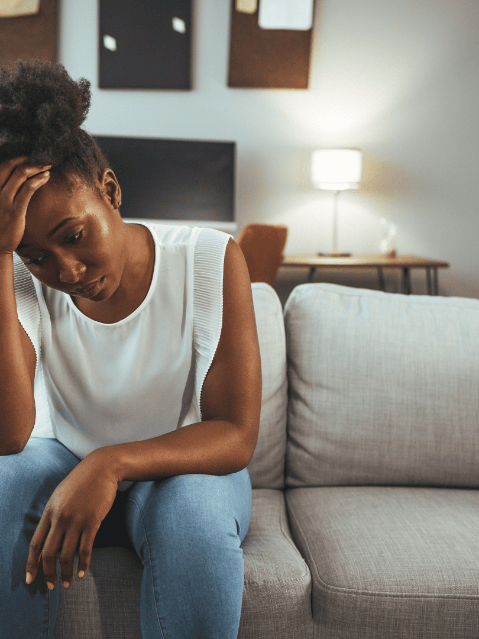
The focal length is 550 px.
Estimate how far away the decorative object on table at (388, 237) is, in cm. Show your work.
Opposite edges: (387, 220), (388, 256)
Real size ≈ 23.9 cm
Size in the image = √((388 − 387)² + (256 − 220)²) = 36 px
Distance from the camera = focal length × real size / size in the image = 550 × 23.9 / 36 = 365.1 cm
